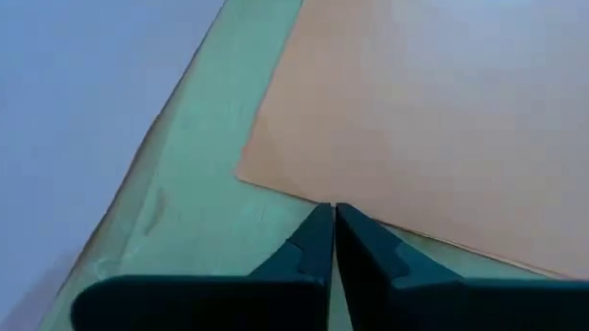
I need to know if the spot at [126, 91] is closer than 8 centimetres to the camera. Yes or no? No.
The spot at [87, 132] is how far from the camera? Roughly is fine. Approx. 13 centimetres.
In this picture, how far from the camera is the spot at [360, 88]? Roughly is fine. Approx. 13 centimetres.
